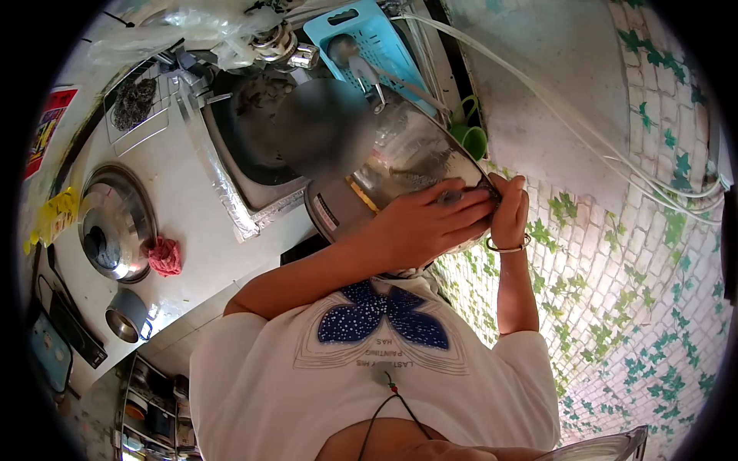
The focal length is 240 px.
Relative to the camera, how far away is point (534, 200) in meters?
0.511

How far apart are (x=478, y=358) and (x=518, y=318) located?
0.153 m

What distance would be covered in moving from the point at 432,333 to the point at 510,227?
15.1 centimetres

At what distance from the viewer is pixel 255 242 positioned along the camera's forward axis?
508mm

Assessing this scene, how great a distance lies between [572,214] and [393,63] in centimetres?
56.8

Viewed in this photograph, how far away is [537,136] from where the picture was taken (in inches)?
15.61

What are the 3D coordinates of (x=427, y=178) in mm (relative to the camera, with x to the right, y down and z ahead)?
(53, -72, 247)

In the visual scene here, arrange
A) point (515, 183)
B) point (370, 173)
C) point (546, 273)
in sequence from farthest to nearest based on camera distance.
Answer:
point (546, 273)
point (370, 173)
point (515, 183)

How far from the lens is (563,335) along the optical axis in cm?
57.9

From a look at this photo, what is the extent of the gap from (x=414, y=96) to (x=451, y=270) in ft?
3.356

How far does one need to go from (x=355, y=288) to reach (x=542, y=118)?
0.492m

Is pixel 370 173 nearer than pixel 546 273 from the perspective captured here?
Yes

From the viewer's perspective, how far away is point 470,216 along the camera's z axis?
0.249 metres

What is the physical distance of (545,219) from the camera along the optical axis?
500 millimetres

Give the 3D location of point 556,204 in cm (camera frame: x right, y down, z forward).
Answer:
(42.3, -9.6, 44.1)

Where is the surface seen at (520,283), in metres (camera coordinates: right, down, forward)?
(0.202, 0.056, 0.292)

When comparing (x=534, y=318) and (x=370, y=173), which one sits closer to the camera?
(x=370, y=173)

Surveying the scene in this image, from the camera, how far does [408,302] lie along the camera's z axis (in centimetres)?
28.3

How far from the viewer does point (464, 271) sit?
45.65 inches

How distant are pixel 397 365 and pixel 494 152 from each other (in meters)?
0.589

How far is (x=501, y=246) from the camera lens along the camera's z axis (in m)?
0.274

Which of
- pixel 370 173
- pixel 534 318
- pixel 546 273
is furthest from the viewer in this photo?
pixel 546 273
